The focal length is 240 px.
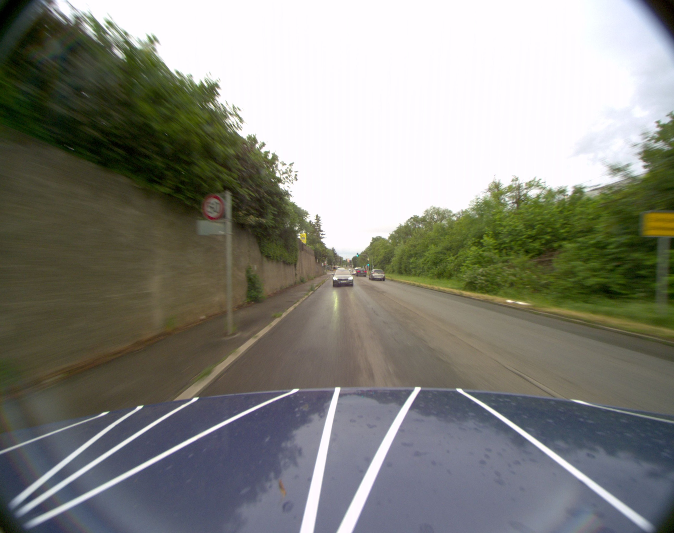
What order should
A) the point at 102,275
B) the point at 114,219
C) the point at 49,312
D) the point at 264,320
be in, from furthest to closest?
the point at 264,320 > the point at 114,219 > the point at 102,275 > the point at 49,312

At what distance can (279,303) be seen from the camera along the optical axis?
1103 cm

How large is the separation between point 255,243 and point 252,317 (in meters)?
5.02

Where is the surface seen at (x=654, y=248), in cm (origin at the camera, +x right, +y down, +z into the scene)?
(1118, -72, 837)

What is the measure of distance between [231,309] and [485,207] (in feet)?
65.7

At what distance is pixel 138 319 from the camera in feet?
15.6

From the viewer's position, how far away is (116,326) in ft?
14.0

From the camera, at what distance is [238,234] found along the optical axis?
32.2 ft

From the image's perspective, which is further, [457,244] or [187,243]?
[457,244]

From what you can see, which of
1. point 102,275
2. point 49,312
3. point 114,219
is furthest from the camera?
point 114,219

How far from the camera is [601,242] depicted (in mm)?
9468

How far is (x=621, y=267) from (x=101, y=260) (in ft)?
50.4

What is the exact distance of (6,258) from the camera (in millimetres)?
2937

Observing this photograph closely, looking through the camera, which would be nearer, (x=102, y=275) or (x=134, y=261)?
(x=102, y=275)

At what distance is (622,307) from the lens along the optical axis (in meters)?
7.66

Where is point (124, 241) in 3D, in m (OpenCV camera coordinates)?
(-4.13, -0.53, 4.58)

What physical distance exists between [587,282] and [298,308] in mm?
11298

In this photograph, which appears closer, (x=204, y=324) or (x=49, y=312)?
(x=49, y=312)

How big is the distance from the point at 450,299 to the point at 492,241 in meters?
6.73

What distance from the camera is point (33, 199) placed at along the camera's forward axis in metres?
3.25

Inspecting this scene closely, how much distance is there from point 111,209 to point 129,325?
2190 millimetres

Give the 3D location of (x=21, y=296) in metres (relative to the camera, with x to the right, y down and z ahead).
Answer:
(-4.08, 0.35, 3.05)

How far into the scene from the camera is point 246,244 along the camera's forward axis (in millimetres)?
10639
